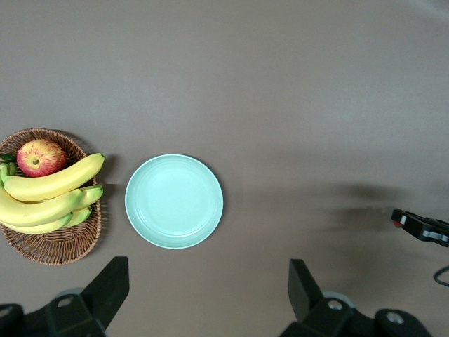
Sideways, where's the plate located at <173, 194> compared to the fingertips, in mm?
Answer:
Left 101mm.
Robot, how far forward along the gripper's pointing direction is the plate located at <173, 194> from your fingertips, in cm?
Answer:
40.3cm.
